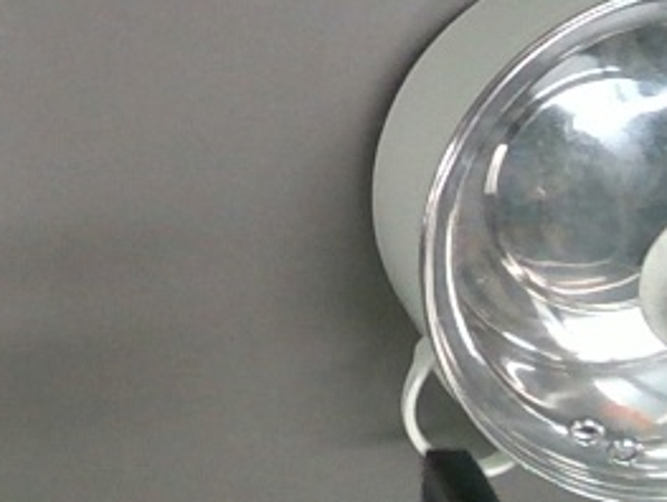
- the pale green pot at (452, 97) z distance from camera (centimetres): 46.8
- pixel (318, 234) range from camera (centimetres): 58.2
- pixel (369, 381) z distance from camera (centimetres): 61.9
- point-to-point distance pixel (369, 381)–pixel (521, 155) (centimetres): 17.0
